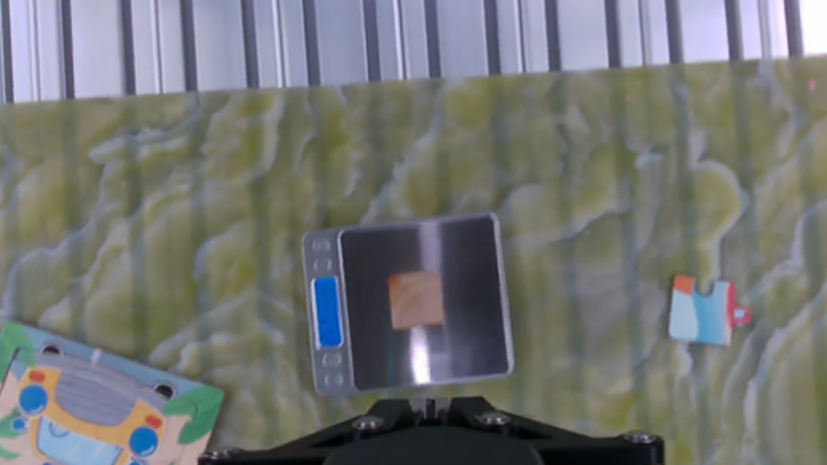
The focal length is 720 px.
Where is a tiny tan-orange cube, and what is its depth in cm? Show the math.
Location: (415, 287)
Edges: (413, 273), (419, 325)
Span in pixels = √((419 - 413)² + (325 - 273)²) = 52 px
True span ≈ 3.1 cm
Distance from the camera = focal length × true span / span in pixels = 720 × 3.1 / 52 = 42.9 cm
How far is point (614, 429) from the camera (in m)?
0.475
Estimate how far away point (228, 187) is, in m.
0.475
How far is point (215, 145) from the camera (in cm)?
47.5
